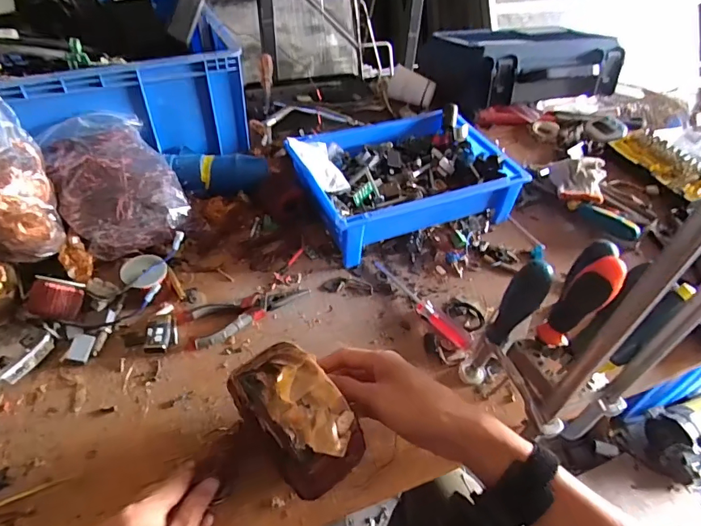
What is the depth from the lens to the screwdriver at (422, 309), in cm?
58.5
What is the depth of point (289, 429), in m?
0.347
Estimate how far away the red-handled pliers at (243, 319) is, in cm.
55.5
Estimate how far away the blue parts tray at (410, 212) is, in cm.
70.5
